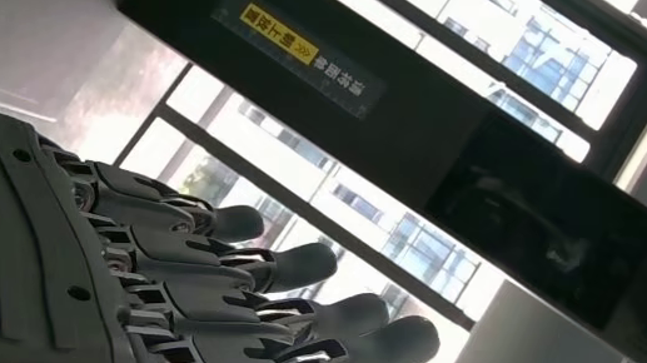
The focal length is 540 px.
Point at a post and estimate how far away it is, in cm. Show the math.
Location: (379, 105)
Opposite edges: (464, 244), (533, 131)
Size in the image = √((533 - 464)² + (244 - 131)²) = 132 px
Physical size ≈ 13.9 cm
Distance from the camera = focal length × physical size / size in the image = 540 × 13.9 / 132 = 56.9 cm
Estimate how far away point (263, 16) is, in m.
0.584
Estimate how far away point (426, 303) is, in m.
2.267
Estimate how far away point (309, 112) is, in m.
0.570
